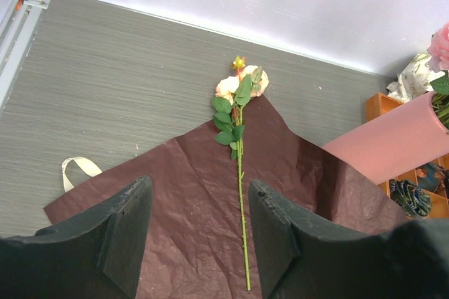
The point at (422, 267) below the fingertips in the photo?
Yes.
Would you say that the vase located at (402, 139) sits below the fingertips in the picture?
No.
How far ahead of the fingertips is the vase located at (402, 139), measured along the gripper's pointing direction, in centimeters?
Looks like 19.5 centimeters.
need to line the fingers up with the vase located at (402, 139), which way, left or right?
The answer is right.
